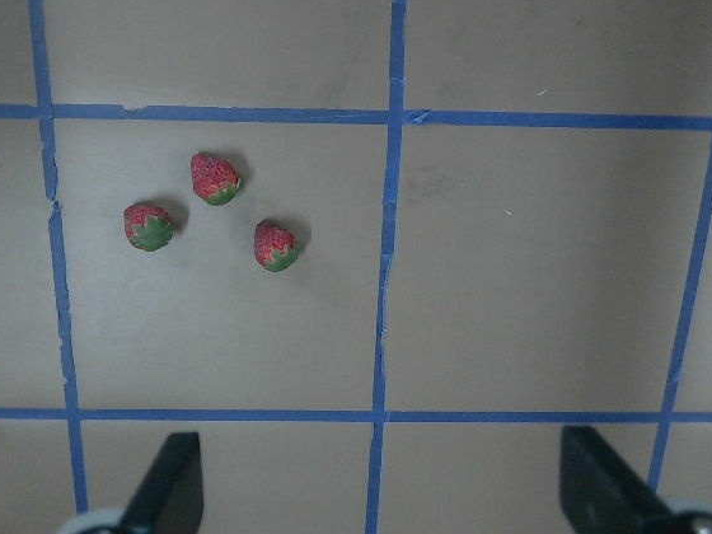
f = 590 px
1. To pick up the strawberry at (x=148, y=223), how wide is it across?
About 1.2 in across.
